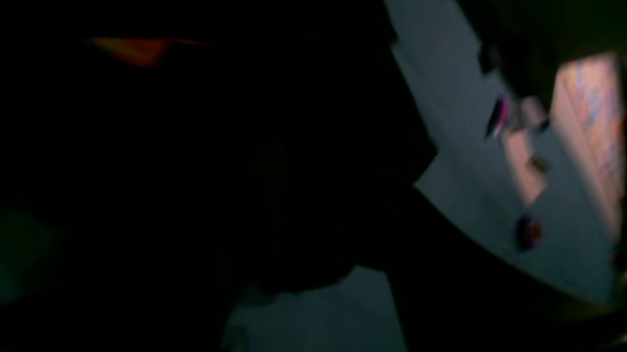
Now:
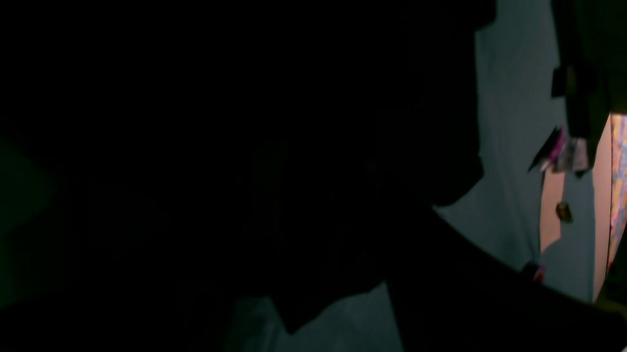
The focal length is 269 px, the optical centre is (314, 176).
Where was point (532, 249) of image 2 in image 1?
[520, 204]
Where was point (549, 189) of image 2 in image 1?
[514, 148]
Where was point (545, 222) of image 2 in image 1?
[523, 177]
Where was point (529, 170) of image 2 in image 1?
[485, 137]
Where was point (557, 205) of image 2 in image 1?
[530, 159]
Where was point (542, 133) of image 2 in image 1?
[487, 103]
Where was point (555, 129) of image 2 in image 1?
[498, 98]
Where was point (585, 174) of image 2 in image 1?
[548, 126]
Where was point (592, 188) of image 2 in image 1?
[560, 138]
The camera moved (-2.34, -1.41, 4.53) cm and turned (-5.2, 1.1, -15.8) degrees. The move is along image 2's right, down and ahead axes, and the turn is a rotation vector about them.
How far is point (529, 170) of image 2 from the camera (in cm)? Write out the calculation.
Same point in image 1: (485, 137)
Lens distortion: small
With the camera's turn undone = (485, 137) rotated by (5.2, -1.1, 15.8) degrees = (487, 160)
Parallax in x = 487 − 529 = -42 px
Pixels from centre = 487 − 314 = 173 px
Depth = (focal length × move right − pixels from centre × move ahead) / parallax = (269 × (-2.34) − 173 × 4.53) / (-42) = (-629.46 − 783.69) / (-42) = -1413.15 / (-42) = 33.6 cm
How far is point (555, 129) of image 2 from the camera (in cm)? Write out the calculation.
Same point in image 1: (498, 98)
Lens distortion: small
With the camera's turn undone = (498, 98) rotated by (5.2, -1.1, 15.8) degrees = (512, 126)
Parallax in x = 512 − 555 = -43 px
Pixels from centre = 512 − 314 = 198 px
Depth = (focal length × move right − pixels from centre × move ahead) / parallax = (269 × (-2.34) − 198 × 4.53) / (-43) = (-629.46 − 896.94) / (-43) = -1526.4 / (-43) = 35.5 cm
